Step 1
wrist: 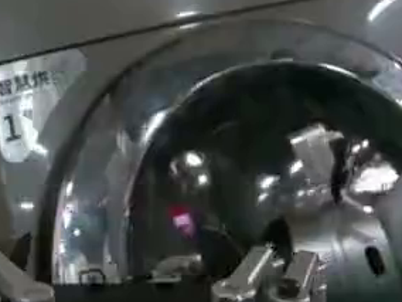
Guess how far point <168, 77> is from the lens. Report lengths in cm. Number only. 54.2
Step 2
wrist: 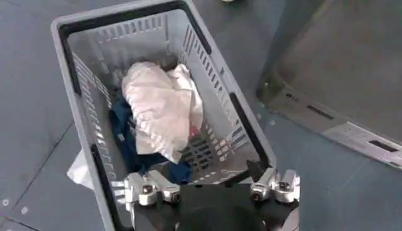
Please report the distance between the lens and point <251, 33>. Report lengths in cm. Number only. 56.1
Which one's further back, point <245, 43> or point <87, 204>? point <245, 43>
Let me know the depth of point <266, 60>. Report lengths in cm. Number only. 53.6
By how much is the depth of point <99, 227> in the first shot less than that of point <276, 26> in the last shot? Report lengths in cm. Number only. 9.3
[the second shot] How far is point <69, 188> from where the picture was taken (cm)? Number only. 38.8
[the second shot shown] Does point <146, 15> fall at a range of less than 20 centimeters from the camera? No
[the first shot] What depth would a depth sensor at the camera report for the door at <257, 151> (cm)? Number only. 59.0
